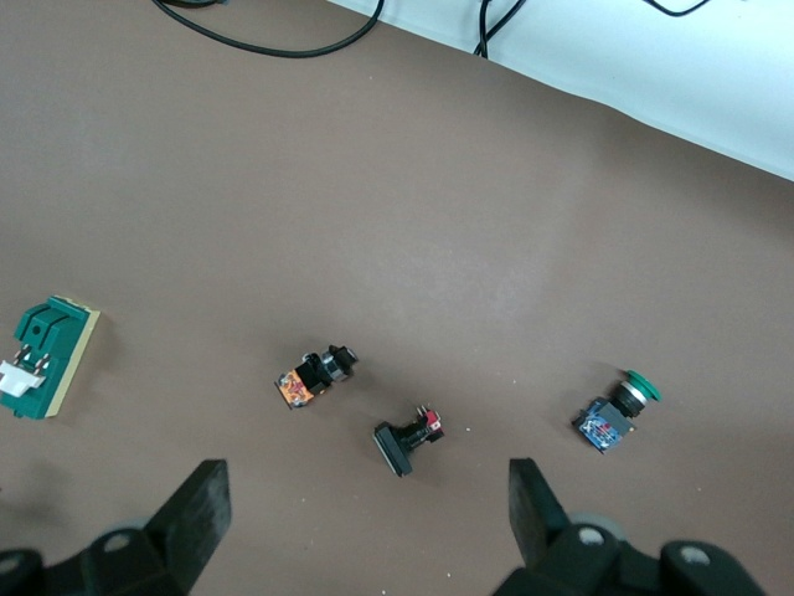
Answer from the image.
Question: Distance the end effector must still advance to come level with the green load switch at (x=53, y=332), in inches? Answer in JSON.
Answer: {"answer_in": 12.0}

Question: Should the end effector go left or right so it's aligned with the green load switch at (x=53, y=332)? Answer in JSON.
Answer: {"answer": "left"}

